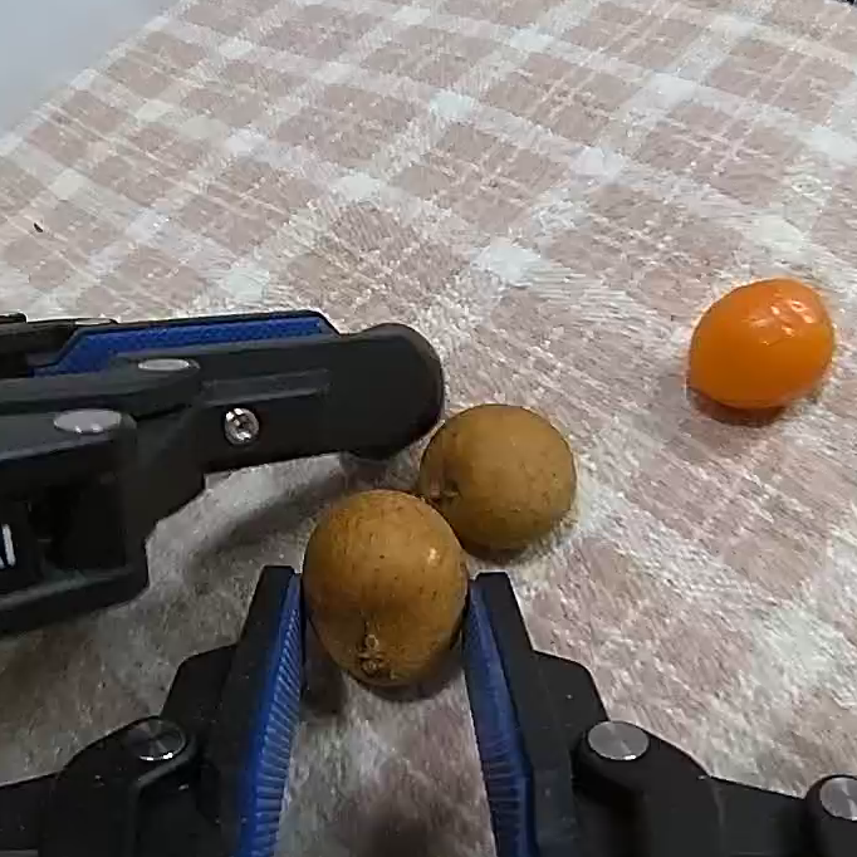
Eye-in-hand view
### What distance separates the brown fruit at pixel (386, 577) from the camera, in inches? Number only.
4.3

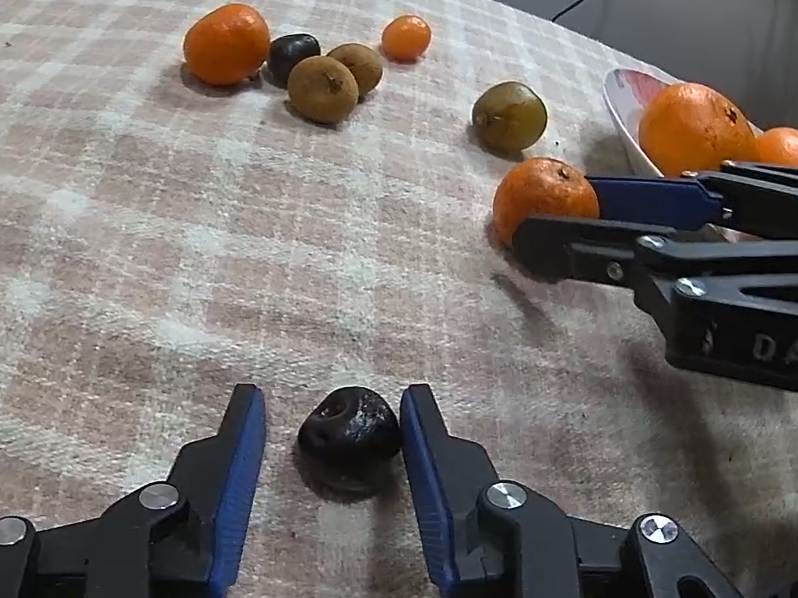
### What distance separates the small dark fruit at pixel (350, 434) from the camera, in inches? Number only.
4.4

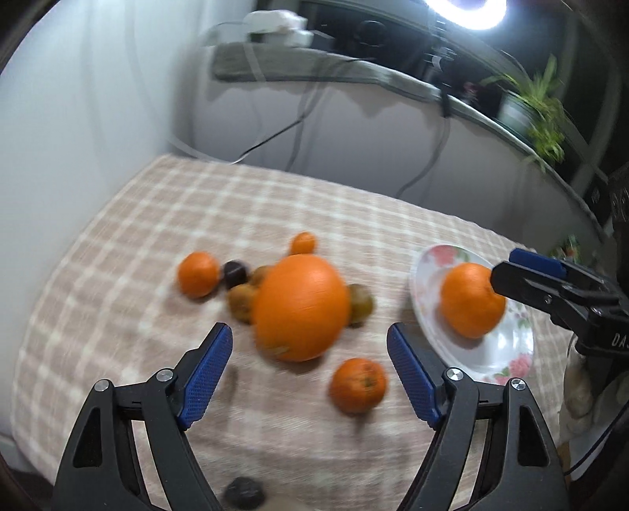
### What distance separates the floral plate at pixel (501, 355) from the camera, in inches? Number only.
7.1

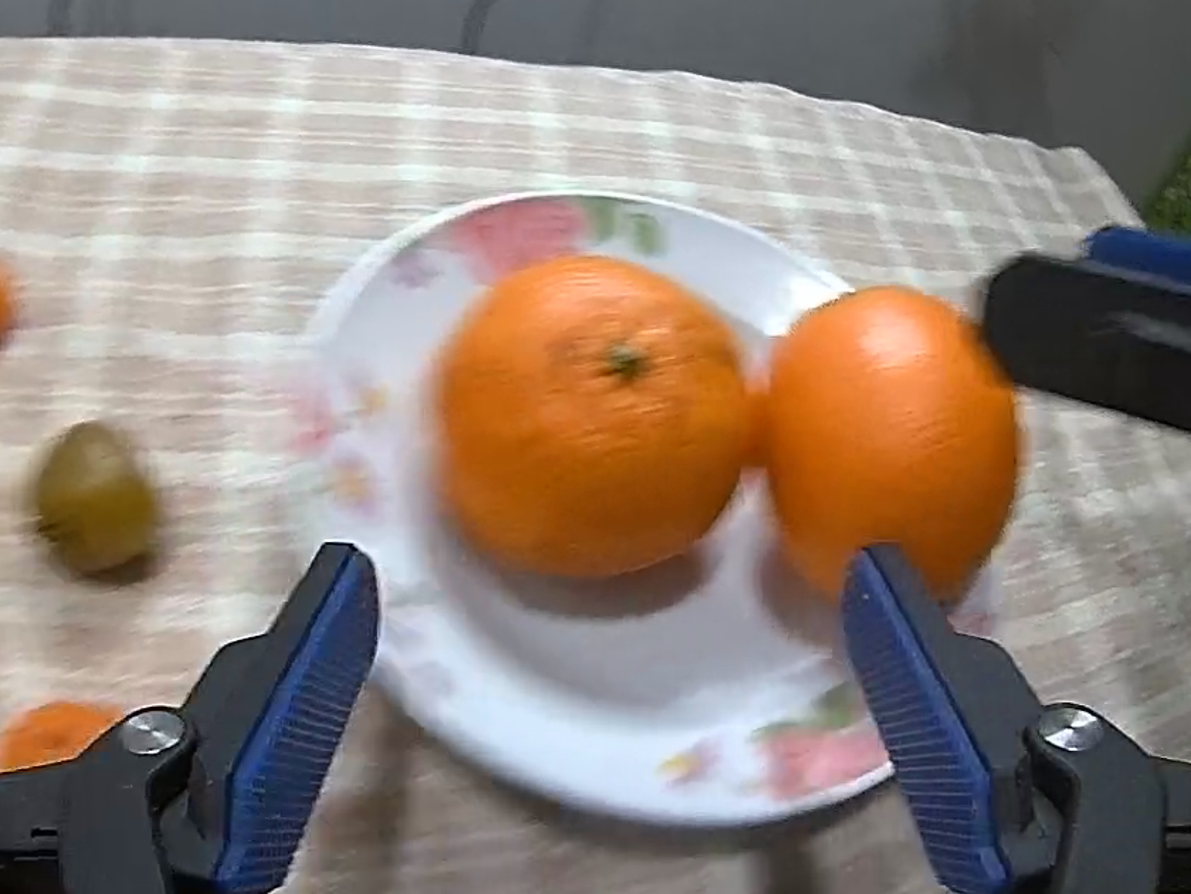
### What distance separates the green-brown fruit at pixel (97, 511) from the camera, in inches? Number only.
6.2

